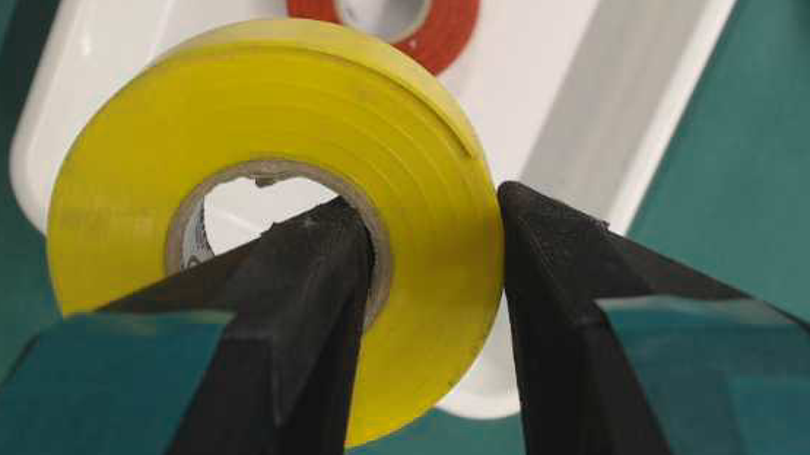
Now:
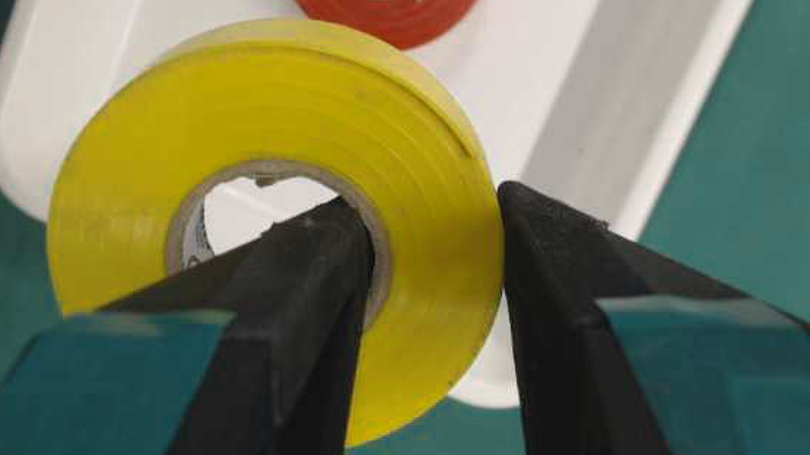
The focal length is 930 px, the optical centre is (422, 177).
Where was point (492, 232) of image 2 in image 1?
moved
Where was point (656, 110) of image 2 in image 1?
[629, 146]
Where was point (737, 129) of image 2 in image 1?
[706, 163]
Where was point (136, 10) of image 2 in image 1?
[154, 54]
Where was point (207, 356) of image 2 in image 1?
on the gripper
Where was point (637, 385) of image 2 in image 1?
on the gripper
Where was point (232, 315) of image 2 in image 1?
on the gripper
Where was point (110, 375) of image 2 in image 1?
on the gripper
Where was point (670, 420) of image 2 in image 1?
on the gripper
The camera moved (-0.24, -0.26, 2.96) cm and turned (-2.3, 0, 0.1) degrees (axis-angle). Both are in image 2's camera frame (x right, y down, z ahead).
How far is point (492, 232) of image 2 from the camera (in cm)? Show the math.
In image 1: it moved, so can't triangulate
Depth by eye ≈ 14.9 cm
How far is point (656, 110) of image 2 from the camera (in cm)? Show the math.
In image 1: (629, 146)
Lens distortion: small
Without the rotation = (629, 146) rotated by (2.3, 0, -0.1) degrees = (629, 108)
Shift in x = 629 − 656 = -27 px
Pixels from centre = 629 − 422 = 207 px
Depth = (focal length × move right − pixels from centre × move ahead) ÷ shift = (930 × (-0.24) − 207 × 2.96) ÷ (-27) = (-223.2 − 612.72) ÷ (-27) = -835.92 ÷ (-27) = 31.0 cm
